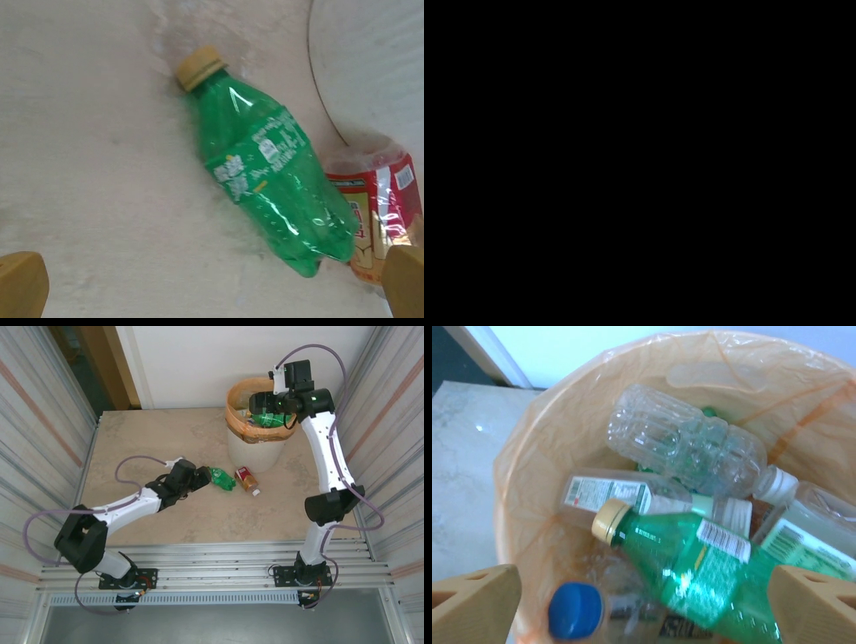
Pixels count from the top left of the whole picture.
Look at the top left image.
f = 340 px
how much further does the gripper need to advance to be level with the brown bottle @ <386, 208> About 120 millimetres
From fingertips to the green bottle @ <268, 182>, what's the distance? About 114 millimetres
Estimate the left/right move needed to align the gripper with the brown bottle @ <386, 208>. Right: 121 millimetres
